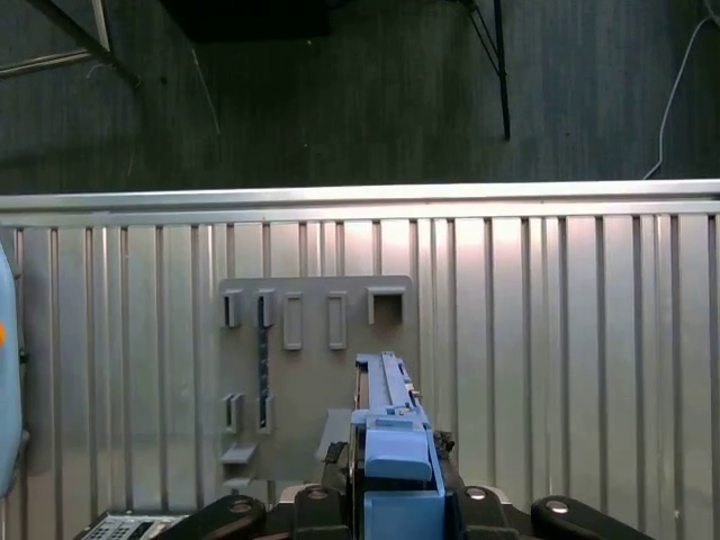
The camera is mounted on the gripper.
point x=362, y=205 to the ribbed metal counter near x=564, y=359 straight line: 0.271 m.
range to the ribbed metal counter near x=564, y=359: 0.472 m.
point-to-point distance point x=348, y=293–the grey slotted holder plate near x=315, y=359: 0.078 m.
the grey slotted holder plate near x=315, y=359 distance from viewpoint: 0.471 m.
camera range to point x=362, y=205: 0.480 m.
